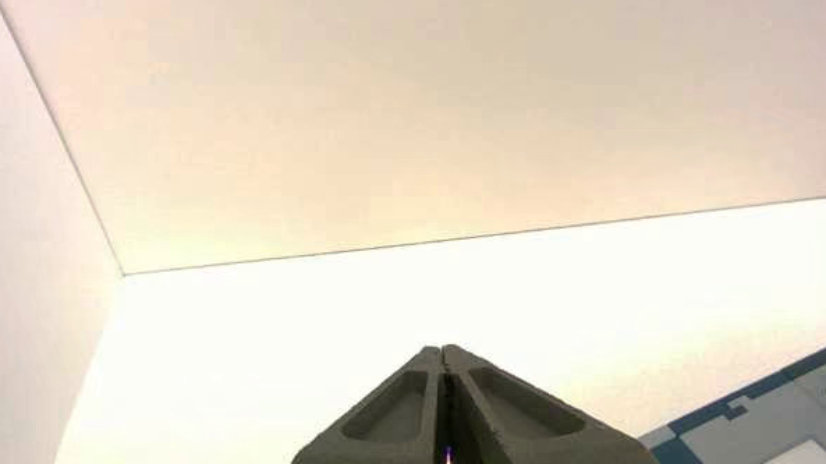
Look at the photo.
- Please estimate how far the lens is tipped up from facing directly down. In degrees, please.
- 52 degrees.
